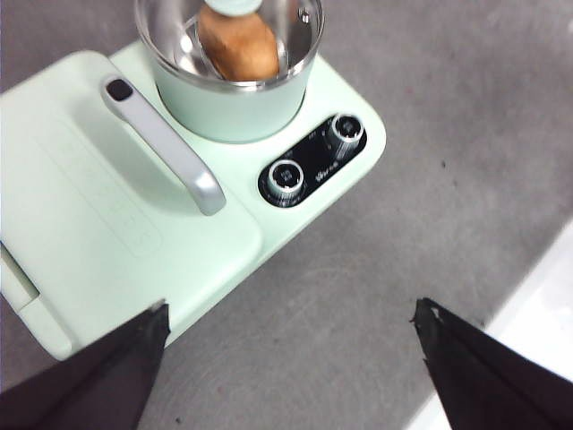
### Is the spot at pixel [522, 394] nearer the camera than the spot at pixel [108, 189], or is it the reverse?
the spot at pixel [522, 394]

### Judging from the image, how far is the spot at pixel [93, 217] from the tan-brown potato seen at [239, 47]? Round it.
18 cm

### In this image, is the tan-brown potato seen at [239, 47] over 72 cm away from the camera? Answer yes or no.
no

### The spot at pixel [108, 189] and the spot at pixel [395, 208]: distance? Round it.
30 cm

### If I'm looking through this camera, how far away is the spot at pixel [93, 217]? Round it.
33 cm

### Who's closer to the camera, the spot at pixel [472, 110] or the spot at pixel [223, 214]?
the spot at pixel [223, 214]

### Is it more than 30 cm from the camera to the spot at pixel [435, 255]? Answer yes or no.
yes

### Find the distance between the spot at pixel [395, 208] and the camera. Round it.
47 cm

